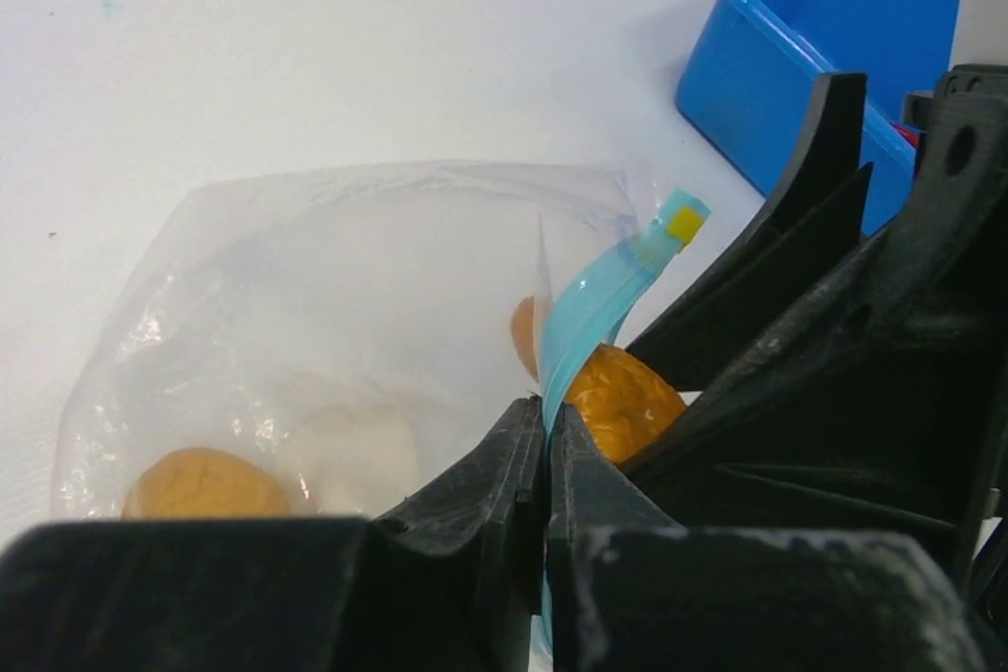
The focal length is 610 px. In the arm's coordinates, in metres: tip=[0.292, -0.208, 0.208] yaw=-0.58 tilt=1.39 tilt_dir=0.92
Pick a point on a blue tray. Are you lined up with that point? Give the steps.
Blue tray: at (770, 45)
Where the gripper would land if lowered straight down: (424, 541)
Error right in the image ≈ 0.188 m
Error up in the image ≈ 0.343 m
Image right, in the arm's axes = (cos(yaw), sin(yaw)) = (cos(-0.58), sin(-0.58)) = (0.836, -0.548)
Image up, in the arm's axes = (-sin(yaw), cos(yaw)) = (0.548, 0.836)
Move = error right × image right + error up × image up = 0.188 × (0.836, -0.548) + 0.343 × (0.548, 0.836) = (0.345, 0.184) m
New position = tip + move = (0.292, -0.208) + (0.345, 0.184) = (0.637, -0.024) m
Distance to move = √(0.345² + 0.184²) = 0.391 m
Lined up (within 0.02 m)? 0.391 ≥ 0.02, so no
